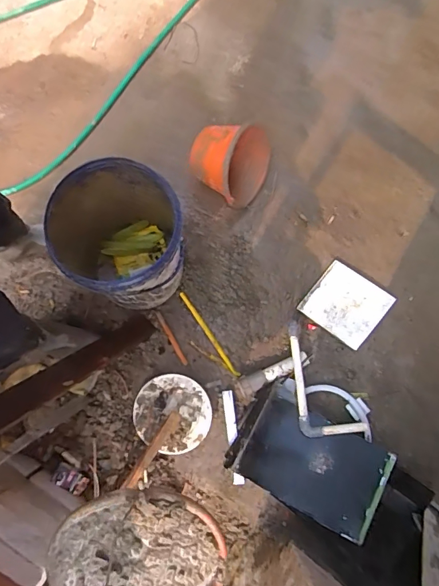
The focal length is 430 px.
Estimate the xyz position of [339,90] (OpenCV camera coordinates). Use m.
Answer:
(0.420, -0.711, 1.556)

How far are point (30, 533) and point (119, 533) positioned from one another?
0.430 m

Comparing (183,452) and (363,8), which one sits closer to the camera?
(183,452)

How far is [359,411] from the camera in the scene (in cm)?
124.4

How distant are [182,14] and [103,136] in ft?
1.794

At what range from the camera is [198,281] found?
1349 millimetres

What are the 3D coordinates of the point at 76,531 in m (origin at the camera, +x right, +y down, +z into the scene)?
(-0.220, 0.369, 0.641)

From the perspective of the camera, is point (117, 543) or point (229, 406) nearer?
point (117, 543)

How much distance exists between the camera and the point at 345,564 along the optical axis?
1115 millimetres

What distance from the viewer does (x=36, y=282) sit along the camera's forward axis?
1.353m

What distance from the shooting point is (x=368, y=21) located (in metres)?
1.589

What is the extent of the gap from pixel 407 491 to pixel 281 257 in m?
0.752

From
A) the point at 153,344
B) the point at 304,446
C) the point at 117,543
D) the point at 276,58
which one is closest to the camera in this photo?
the point at 117,543

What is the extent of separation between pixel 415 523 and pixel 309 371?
0.471m

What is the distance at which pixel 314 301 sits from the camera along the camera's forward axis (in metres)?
1.359

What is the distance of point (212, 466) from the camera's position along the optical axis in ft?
4.163

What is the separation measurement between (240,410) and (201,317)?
1.013 feet

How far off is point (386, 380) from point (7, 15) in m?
1.769

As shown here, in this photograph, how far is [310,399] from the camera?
51.23 inches

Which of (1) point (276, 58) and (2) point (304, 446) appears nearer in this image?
(2) point (304, 446)

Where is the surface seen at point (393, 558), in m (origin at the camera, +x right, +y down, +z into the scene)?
(0.424, 0.648, 1.030)

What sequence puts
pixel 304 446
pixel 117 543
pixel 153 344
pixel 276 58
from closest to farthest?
pixel 117 543 < pixel 304 446 < pixel 153 344 < pixel 276 58

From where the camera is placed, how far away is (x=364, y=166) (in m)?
1.486
